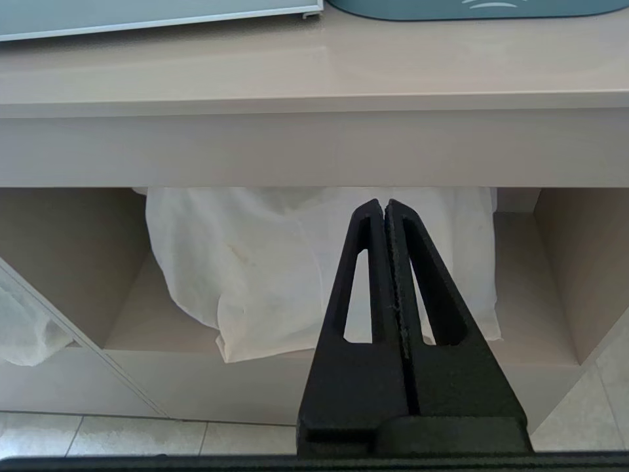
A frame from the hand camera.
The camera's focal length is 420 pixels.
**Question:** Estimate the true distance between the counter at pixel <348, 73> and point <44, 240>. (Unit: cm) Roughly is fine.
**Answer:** That's roughly 54cm.

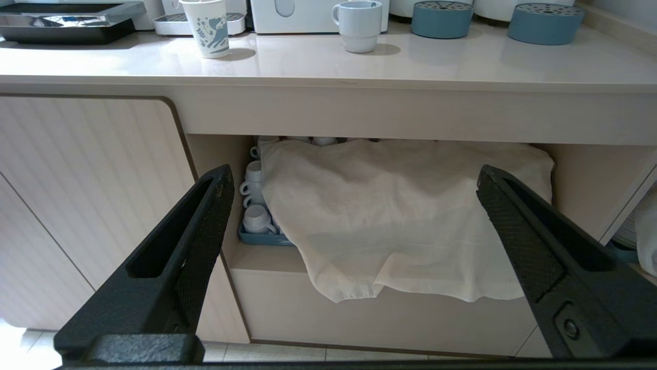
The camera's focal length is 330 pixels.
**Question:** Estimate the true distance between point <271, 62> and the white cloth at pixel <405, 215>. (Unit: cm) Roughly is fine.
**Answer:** That's roughly 46cm.

